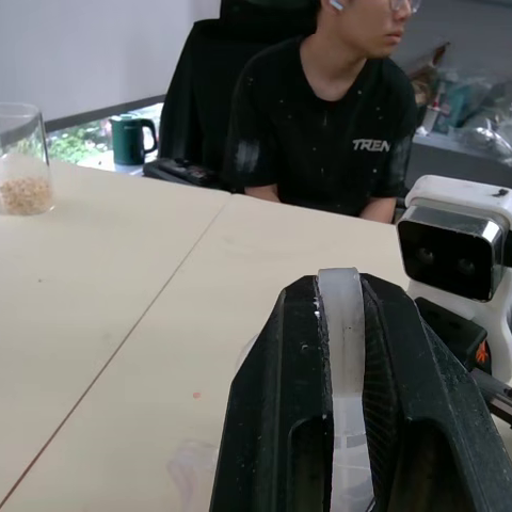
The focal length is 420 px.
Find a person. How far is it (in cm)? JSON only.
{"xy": [321, 108], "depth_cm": 88.6}
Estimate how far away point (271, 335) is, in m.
0.075
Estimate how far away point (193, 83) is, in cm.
109.3
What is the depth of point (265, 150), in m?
0.916
